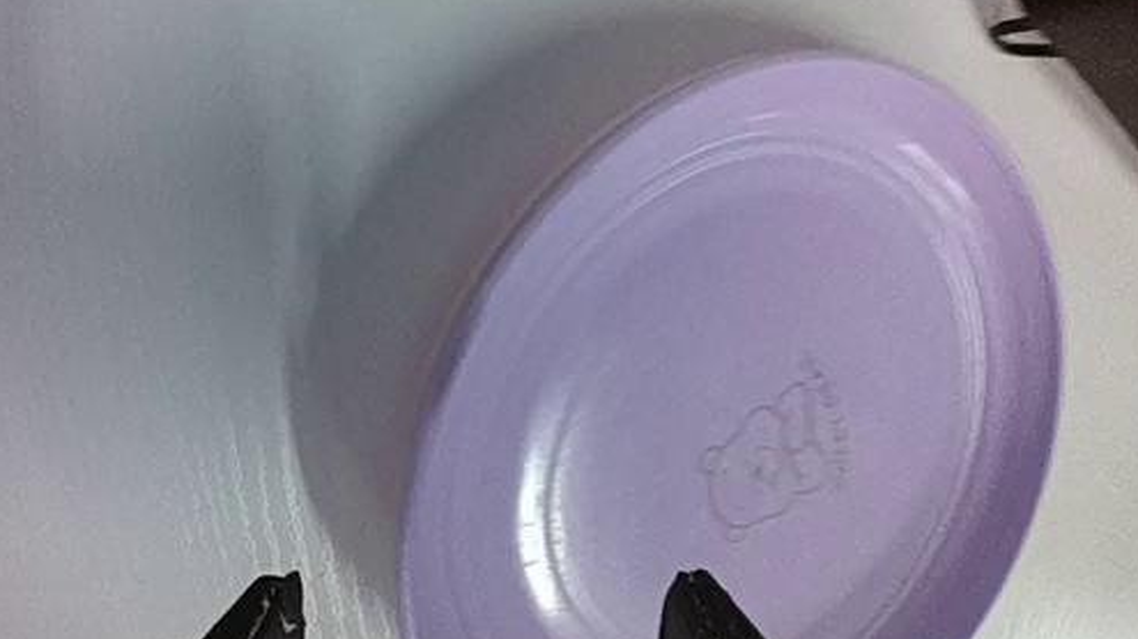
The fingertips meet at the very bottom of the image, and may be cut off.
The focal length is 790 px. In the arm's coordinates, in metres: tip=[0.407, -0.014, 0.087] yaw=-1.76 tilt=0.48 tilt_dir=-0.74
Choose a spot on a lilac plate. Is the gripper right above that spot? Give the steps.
Lilac plate: pixel (759, 359)
Going straight down, the gripper lands at: (414, 487)
Offset right in the picture ≈ 0.082 m
Offset up in the picture ≈ 0.017 m
Picture right, in the arm's axes = (cos(yaw), sin(yaw)) = (cos(-1.76), sin(-1.76)) = (-0.188, -0.982)
Picture up, in the arm's axes = (-sin(yaw), cos(yaw)) = (0.982, -0.188)
Move = offset right × picture right + offset up × picture up = 0.082 × (-0.188, -0.982) + 0.017 × (0.982, -0.188) = (0.001, -0.084) m
New position = tip + move = (0.407, -0.014) + (0.001, -0.084) = (0.408, -0.098) m
Length of the move = √(0.001² + (-0.084)²) = 0.084 m
Lined up (within 0.02 m)? 0.084 ≥ 0.02, so no
